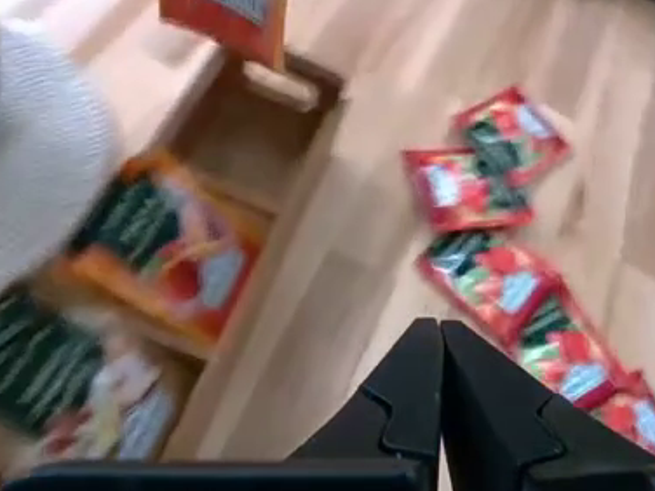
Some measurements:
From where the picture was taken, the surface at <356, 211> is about 34.4 cm away.
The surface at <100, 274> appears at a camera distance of 24.2 cm.
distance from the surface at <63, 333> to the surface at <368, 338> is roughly 15.0 cm
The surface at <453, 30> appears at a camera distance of 43.0 cm.
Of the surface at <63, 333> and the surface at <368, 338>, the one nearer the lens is the surface at <63, 333>.
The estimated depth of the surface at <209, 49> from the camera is 37.7 cm.
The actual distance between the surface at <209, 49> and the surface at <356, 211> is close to 14.5 cm.
